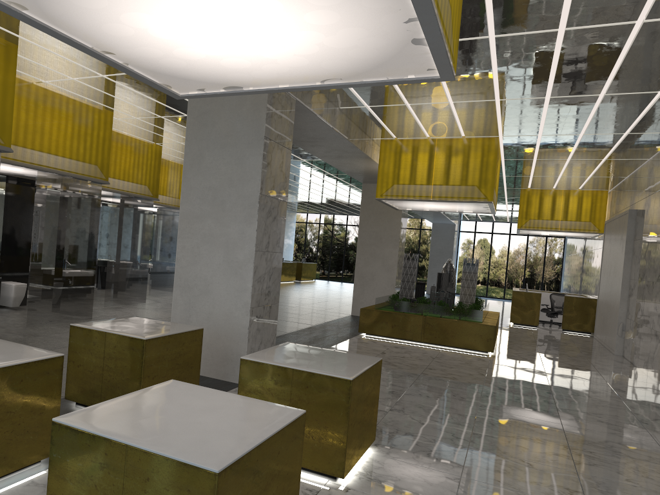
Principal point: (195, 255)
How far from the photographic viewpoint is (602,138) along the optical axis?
14.0 meters

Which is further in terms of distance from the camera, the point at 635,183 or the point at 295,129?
the point at 635,183

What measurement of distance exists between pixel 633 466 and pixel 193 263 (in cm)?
699

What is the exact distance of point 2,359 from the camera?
5.25 m

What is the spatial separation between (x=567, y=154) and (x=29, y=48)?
1515 centimetres

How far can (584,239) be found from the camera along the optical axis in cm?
2901

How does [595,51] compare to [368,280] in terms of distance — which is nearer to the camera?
[595,51]

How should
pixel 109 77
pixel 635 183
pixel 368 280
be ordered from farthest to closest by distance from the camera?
1. pixel 368 280
2. pixel 635 183
3. pixel 109 77

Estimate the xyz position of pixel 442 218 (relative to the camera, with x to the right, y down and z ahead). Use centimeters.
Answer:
(1648, -248, 3681)

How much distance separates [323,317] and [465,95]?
36.2 feet

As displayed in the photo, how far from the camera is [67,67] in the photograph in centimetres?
1171

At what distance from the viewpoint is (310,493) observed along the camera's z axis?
5.54m

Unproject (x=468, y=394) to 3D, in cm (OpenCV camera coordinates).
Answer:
(513, 261, 1037)

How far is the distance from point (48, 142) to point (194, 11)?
397 inches

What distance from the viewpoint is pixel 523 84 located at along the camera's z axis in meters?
10.4

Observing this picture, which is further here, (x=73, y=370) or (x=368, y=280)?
(x=368, y=280)

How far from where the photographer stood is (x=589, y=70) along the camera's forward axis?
9368 mm

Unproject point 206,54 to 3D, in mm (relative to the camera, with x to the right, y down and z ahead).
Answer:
(100, -1844, 5035)

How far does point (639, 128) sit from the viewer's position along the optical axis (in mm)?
12717

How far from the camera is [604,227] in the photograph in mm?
22319

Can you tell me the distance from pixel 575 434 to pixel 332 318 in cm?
1248

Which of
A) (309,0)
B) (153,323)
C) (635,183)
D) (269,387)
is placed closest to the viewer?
(309,0)

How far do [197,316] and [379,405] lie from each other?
346cm
